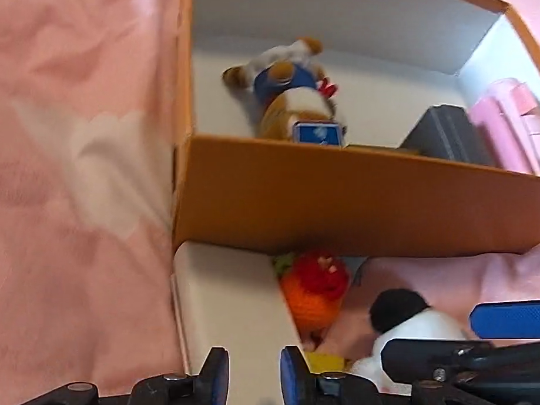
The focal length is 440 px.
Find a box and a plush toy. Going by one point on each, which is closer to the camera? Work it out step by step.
Box: pixel (409, 39), depth ~ 38.4 cm
Plush toy: pixel (315, 286), depth ~ 26.2 cm
Comparison: 26.2 < 38.4
Closer: plush toy
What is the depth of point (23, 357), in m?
0.164
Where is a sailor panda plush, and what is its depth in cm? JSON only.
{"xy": [399, 313], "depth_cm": 23.4}
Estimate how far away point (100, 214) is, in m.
0.254
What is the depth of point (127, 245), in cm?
25.7
